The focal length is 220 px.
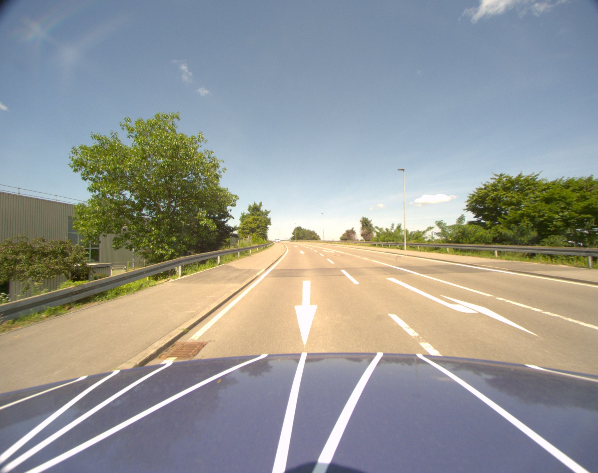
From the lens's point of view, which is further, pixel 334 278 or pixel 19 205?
pixel 19 205

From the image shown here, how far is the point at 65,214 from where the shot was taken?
26387 millimetres

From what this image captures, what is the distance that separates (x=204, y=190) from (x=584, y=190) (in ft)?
76.2

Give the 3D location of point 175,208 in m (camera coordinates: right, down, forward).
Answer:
(-8.97, -2.01, 16.57)

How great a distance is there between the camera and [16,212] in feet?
72.7

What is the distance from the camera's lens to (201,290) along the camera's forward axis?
7034 millimetres

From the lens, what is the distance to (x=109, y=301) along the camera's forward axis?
210 inches

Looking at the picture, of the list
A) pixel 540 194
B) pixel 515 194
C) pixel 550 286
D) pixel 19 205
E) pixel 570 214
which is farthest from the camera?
pixel 19 205

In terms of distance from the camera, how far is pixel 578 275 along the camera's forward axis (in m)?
7.77

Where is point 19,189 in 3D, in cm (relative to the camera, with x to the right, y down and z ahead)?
(-2705, -456, 2254)

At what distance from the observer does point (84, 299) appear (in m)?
4.92

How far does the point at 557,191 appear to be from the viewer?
37.6ft

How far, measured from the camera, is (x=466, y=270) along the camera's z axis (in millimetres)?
9951

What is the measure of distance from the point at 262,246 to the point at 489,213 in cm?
2140

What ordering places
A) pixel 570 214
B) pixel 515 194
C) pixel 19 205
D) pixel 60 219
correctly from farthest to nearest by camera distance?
pixel 60 219, pixel 19 205, pixel 515 194, pixel 570 214

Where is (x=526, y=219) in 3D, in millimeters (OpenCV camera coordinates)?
(12349, -931, 11870)

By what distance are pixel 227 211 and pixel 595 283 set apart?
22681mm

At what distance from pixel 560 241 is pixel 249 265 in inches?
645

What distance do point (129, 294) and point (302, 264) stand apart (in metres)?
9.40

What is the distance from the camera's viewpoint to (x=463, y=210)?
669 inches

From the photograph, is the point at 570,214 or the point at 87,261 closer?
the point at 570,214

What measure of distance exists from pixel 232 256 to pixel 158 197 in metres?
6.09

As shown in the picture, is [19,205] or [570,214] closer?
[570,214]
